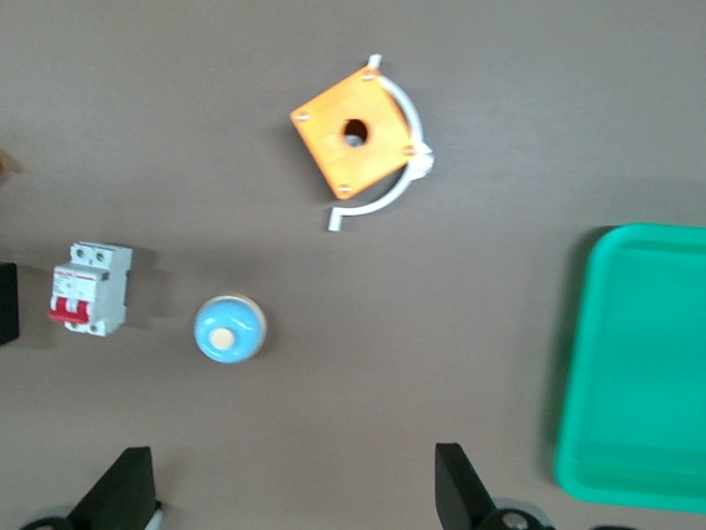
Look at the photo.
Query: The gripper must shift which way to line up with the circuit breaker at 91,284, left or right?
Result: left
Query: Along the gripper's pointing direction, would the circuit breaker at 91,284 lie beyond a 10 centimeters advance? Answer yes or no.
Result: yes
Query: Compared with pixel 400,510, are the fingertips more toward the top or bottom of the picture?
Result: top
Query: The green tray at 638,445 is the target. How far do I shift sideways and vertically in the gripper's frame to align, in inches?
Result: 12.6 inches right; 5.4 inches down
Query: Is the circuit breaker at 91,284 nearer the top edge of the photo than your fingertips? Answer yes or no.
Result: yes
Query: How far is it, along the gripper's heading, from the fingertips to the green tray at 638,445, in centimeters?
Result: 28.4 centimeters
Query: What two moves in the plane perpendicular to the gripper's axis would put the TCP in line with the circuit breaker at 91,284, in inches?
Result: 7.1 inches left; 1.1 inches up
